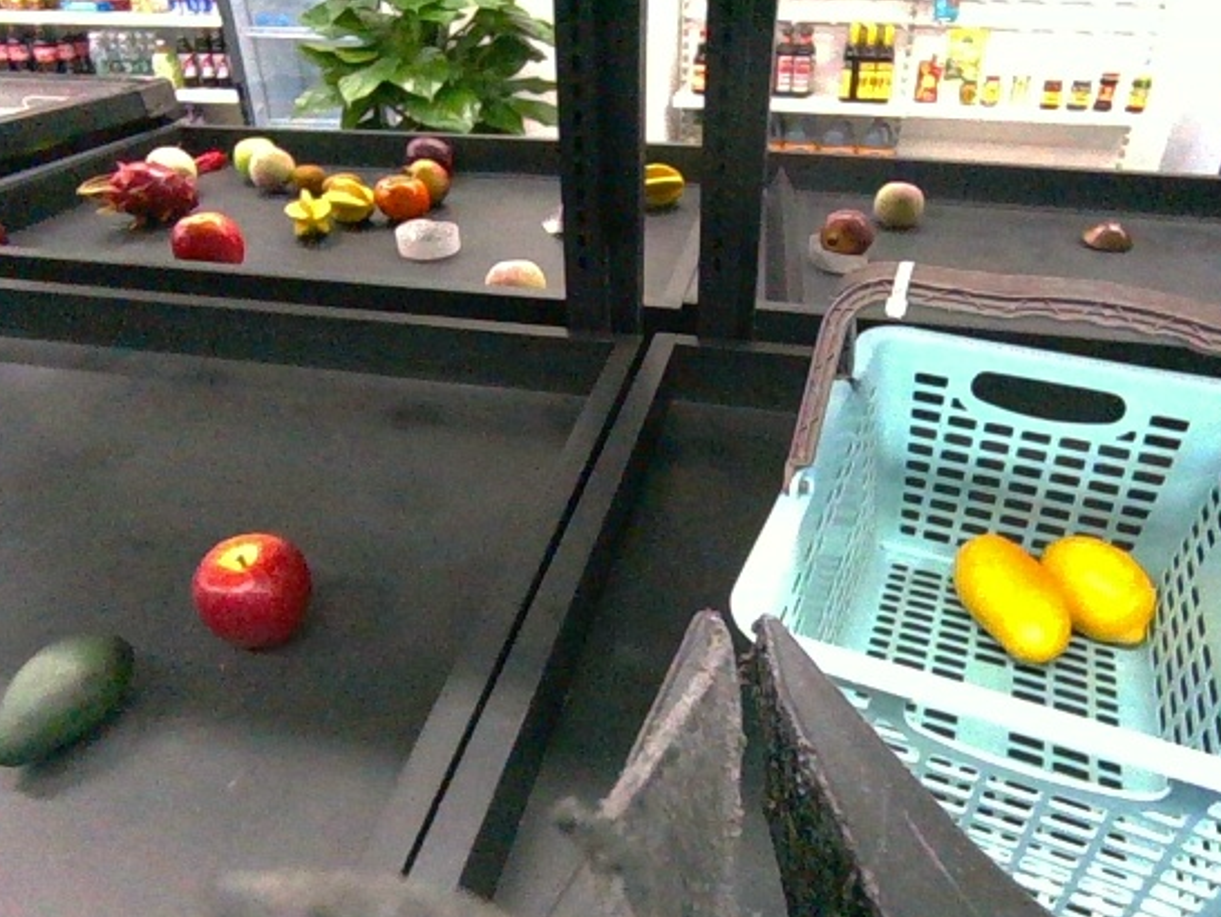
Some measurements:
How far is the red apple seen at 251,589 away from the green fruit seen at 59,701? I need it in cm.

13.0 centimetres

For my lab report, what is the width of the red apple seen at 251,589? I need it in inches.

3.2 inches

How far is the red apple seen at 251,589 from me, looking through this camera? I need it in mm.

624 millimetres

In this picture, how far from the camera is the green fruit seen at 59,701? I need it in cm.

56.2 centimetres

